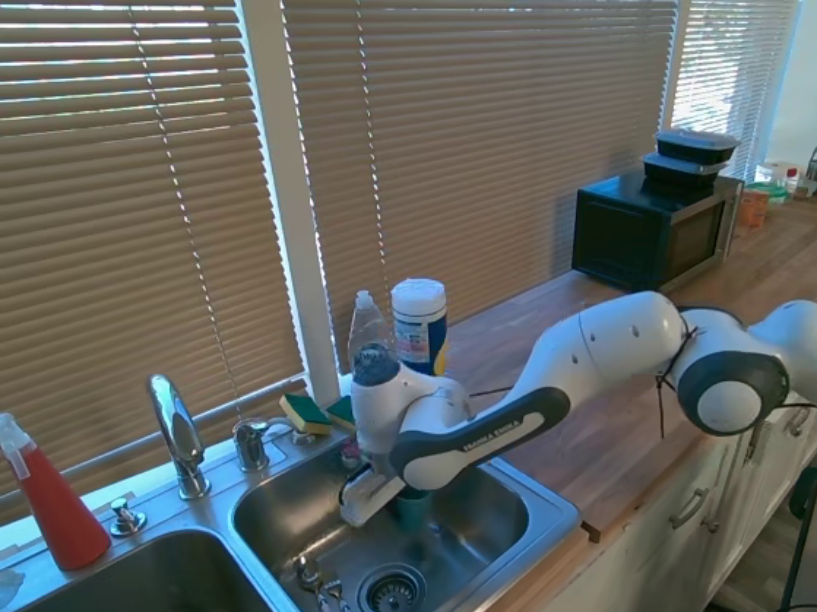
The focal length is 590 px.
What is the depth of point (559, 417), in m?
0.746
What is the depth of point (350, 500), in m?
0.900
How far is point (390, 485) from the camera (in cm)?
96.5
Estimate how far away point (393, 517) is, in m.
1.033
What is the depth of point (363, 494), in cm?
91.0
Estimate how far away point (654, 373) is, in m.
0.760
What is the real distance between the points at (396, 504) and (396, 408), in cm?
24.7
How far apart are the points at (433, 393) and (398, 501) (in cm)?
26.9
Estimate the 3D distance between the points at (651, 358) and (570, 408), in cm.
11.8
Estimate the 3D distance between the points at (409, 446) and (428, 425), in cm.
4.0
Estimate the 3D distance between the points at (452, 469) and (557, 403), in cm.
16.7
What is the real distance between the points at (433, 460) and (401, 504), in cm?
29.5
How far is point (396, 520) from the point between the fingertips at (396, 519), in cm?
1.9
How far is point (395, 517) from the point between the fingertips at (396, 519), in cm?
2.8
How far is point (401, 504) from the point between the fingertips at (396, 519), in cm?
4.5
